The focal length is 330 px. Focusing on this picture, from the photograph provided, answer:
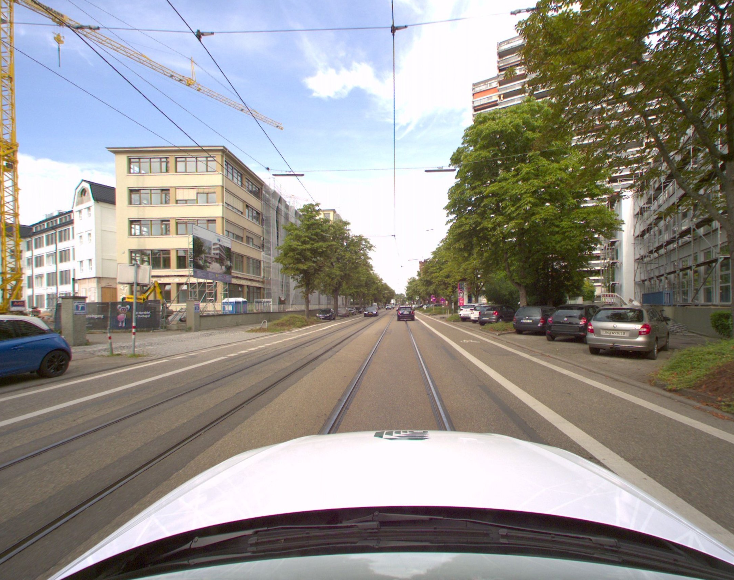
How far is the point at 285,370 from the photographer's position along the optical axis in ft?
26.6

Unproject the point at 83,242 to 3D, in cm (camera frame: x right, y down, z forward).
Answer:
(-4187, -682, 5407)

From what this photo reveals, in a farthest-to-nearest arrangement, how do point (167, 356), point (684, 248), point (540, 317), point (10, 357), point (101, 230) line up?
point (101, 230) > point (684, 248) > point (540, 317) > point (167, 356) > point (10, 357)

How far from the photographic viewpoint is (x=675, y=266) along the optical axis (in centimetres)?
2088

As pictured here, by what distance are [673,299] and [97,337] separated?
105 ft

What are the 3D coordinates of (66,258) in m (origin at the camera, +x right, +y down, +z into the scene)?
(-55.72, -5.58, 67.91)

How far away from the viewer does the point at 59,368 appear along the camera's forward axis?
855 cm

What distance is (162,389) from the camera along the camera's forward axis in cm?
654

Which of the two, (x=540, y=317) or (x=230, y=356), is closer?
(x=230, y=356)

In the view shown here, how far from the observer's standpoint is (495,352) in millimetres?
10169

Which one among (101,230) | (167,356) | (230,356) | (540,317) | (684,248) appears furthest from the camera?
(101,230)

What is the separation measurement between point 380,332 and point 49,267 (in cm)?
8325

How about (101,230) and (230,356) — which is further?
(101,230)

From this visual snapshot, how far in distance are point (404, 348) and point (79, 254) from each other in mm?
62927

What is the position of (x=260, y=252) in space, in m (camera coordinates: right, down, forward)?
(-16.39, -5.79, 54.37)

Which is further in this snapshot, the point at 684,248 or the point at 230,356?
the point at 684,248

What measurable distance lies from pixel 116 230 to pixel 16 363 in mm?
44425

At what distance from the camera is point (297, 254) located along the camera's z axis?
2968 cm

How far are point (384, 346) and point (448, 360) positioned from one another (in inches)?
154

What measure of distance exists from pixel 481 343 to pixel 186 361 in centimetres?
1010

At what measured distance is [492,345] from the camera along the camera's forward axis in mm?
11828

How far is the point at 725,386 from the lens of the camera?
4.43 meters

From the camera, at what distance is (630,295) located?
28.1 meters
